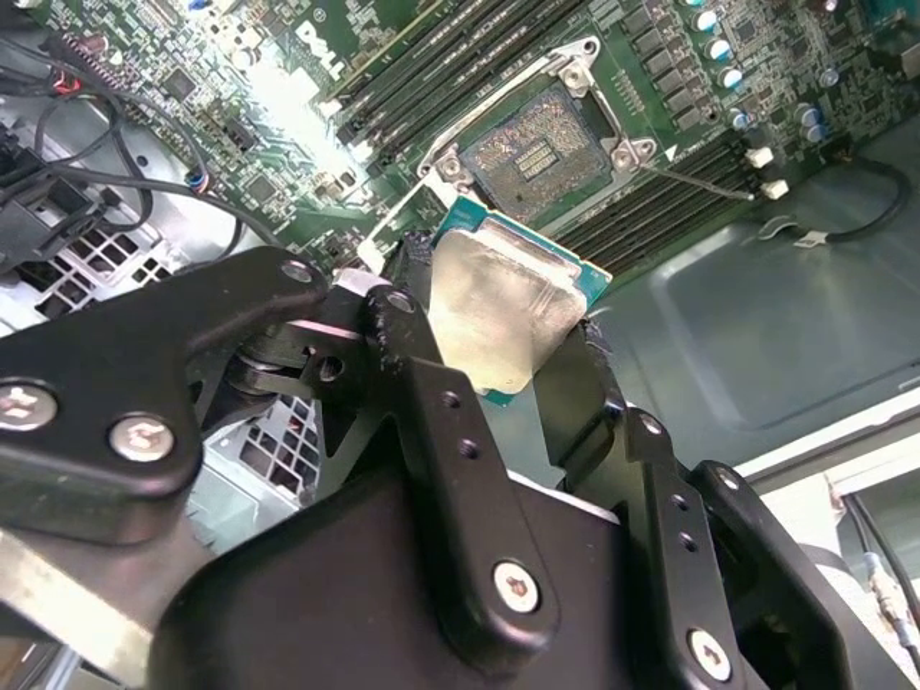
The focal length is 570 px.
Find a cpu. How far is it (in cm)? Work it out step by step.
Location: (502, 311)
Edges: (430, 257), (559, 343)
Apparent span = sqrt((559 - 430)^2 + (343 - 257)^2) = 155 px
Real span ≈ 4.1 cm
Distance from the camera = focal length * real span / apparent span = 570 * 4.1 / 155 = 15.1 cm
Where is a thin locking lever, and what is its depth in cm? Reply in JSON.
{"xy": [697, 181], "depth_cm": 28.4}
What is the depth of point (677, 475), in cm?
10.4
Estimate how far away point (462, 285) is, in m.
0.142
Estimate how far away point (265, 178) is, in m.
0.291
